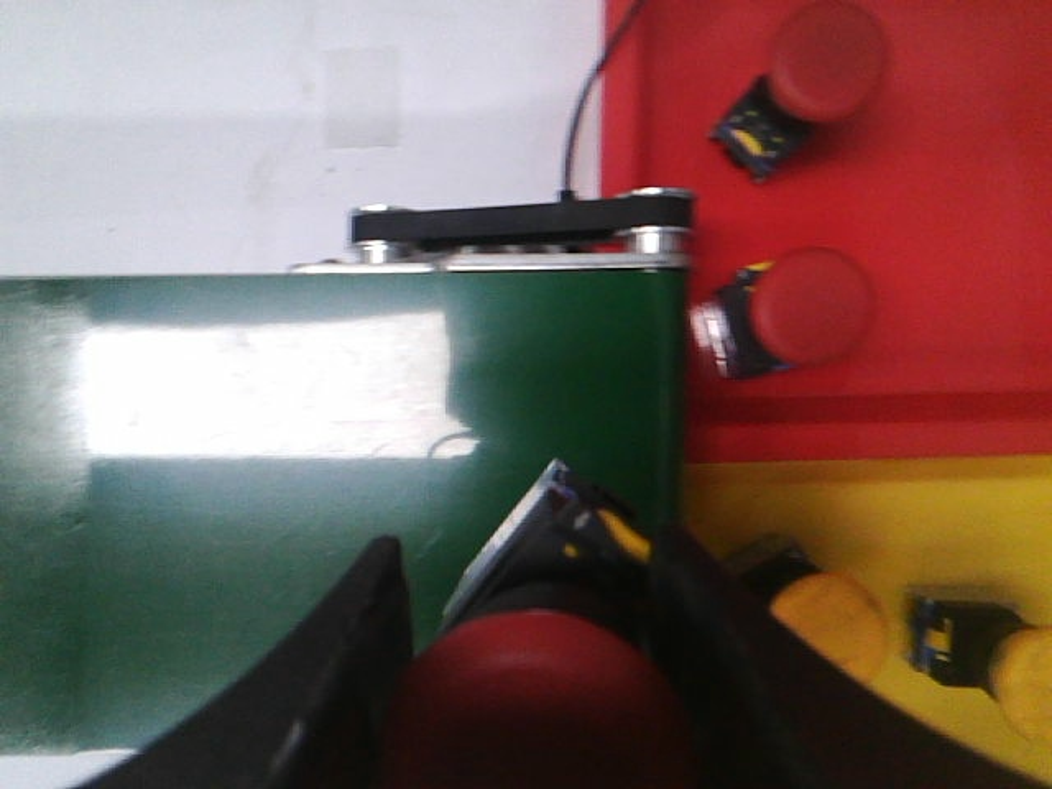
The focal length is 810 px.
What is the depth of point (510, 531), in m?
0.13
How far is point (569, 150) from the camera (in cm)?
31.4
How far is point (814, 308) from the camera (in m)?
0.25
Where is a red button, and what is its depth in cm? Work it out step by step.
Position in the image: (827, 53)
Opposite edges: (773, 52), (882, 71)
Size in the image = √((882 − 773)² + (71 − 52)²) = 111 px
True size ≈ 3.4 cm
Depth = focal length × true size / size in the image = 810 × 3.4 / 111 = 24.8 cm
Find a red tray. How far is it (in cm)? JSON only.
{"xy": [929, 188], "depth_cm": 33.2}
